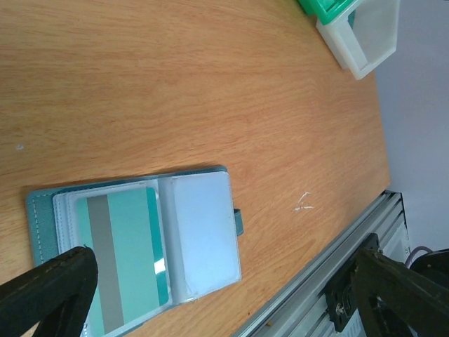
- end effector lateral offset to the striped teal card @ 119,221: Left 69 millimetres.
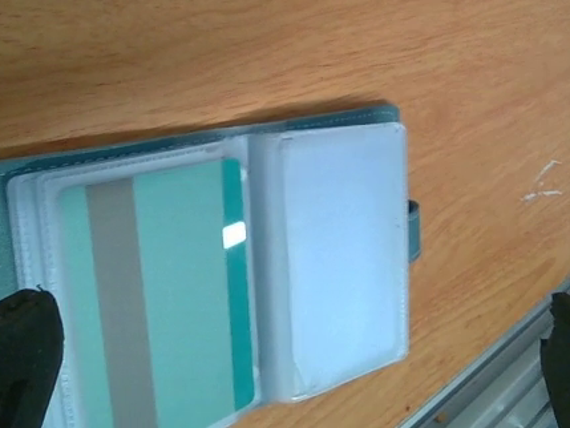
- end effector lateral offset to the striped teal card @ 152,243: Left 42 millimetres.
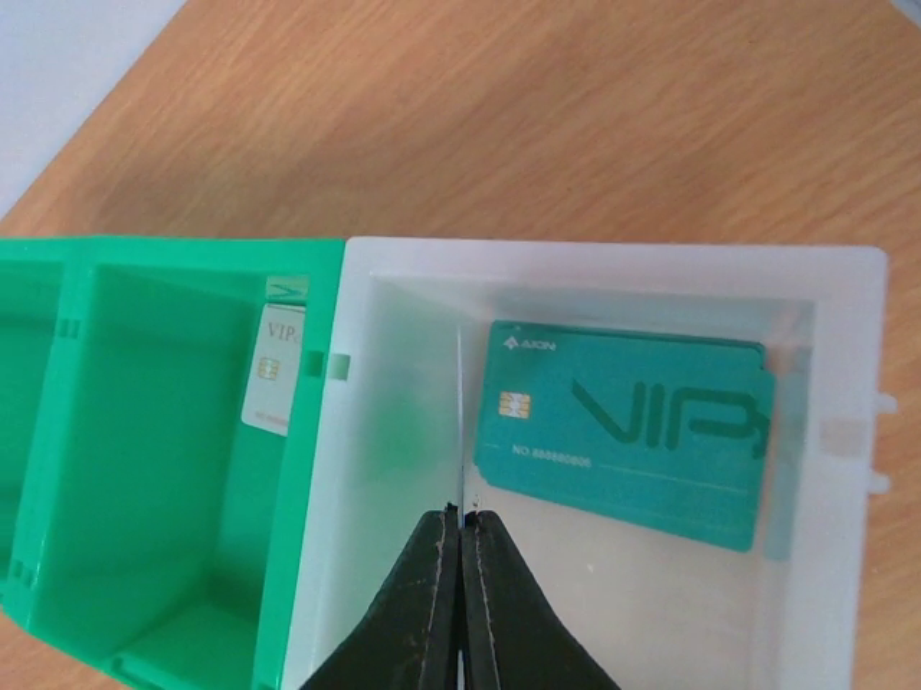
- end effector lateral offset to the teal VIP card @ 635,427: Right 55 millimetres.
